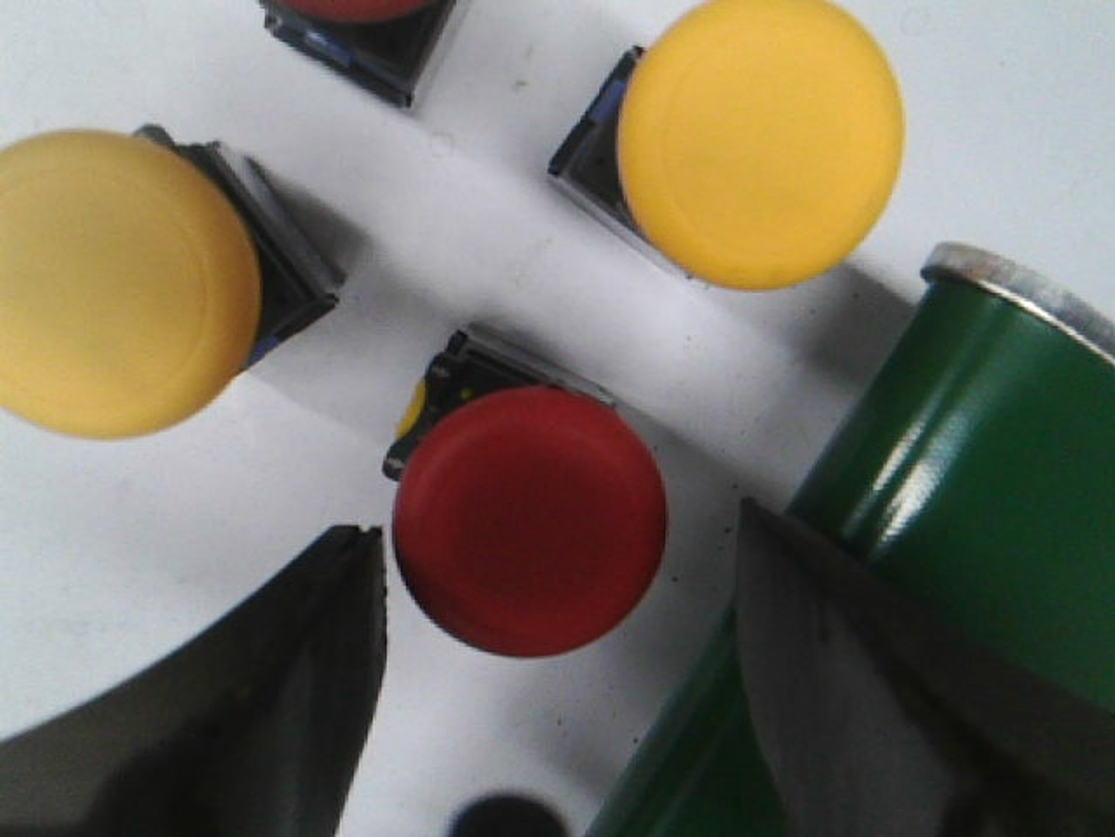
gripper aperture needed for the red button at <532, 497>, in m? approx. 0.038 m
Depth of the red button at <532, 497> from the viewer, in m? approx. 0.116 m
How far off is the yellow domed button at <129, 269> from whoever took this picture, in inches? approx. 4.1 in
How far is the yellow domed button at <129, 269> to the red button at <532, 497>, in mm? approx. 58 mm
